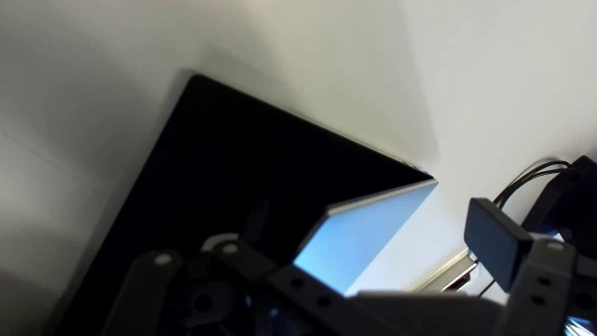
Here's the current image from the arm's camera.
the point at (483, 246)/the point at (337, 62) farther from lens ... the point at (337, 62)
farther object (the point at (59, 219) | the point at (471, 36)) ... the point at (471, 36)
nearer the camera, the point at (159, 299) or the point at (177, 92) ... the point at (159, 299)
